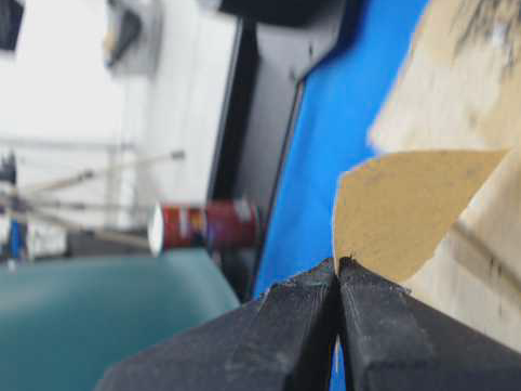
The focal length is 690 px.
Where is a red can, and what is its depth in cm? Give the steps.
Pixel: (224, 224)
Edges: (202, 206), (205, 246)
Span in pixels = √((205 - 202)² + (246 - 206)²) = 40 px
Actual span ≈ 3.9 cm
Depth = focal length · actual span / span in pixels = 690 · 3.9 / 40 = 67.3 cm
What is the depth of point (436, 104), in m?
0.229
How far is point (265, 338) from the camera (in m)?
0.089
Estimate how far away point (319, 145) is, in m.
0.514
